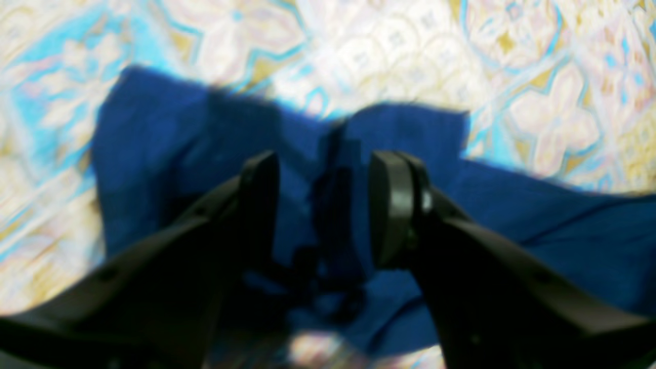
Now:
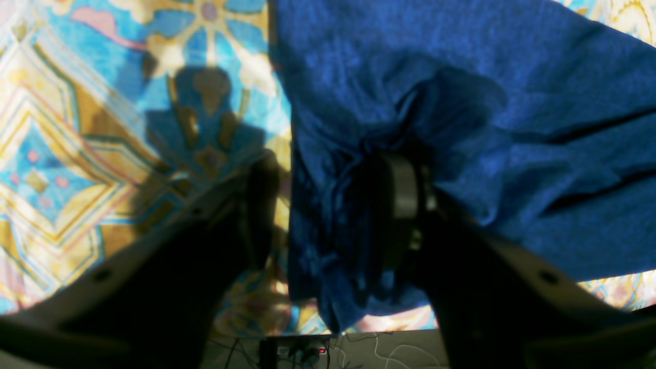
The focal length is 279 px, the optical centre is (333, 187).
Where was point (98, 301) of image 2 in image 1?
on the gripper
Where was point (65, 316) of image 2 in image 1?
on the gripper
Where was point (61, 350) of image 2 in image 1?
on the gripper
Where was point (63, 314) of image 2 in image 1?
on the gripper
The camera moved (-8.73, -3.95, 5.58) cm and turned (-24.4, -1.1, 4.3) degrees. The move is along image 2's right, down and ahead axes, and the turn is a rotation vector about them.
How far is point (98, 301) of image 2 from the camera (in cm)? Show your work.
In image 1: it moves with the camera, so can't triangulate
Depth by eye ≈ 5.0 cm
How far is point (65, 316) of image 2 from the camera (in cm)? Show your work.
In image 1: it moves with the camera, so can't triangulate
Depth by eye ≈ 4.7 cm
